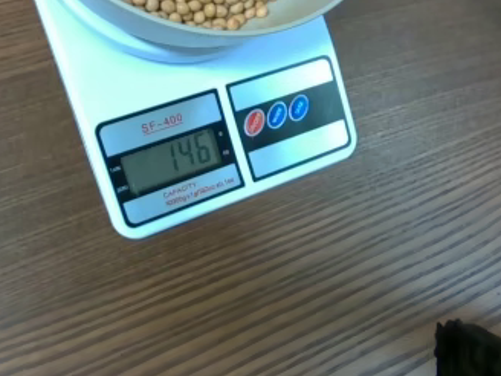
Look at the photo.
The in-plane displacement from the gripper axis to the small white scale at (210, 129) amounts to 0.5 cm to the left and 2.5 cm down.
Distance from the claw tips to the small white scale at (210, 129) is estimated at 17.7 cm.
